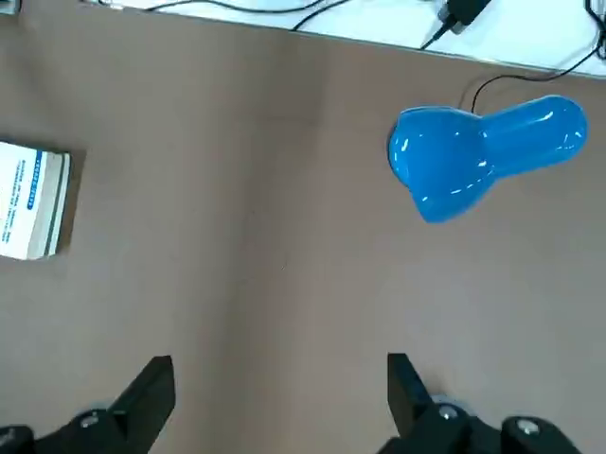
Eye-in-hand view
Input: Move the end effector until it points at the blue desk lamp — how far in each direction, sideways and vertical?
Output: right by 15.1 cm and up by 9.7 cm
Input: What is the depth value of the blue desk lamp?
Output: approximately 29.0 cm
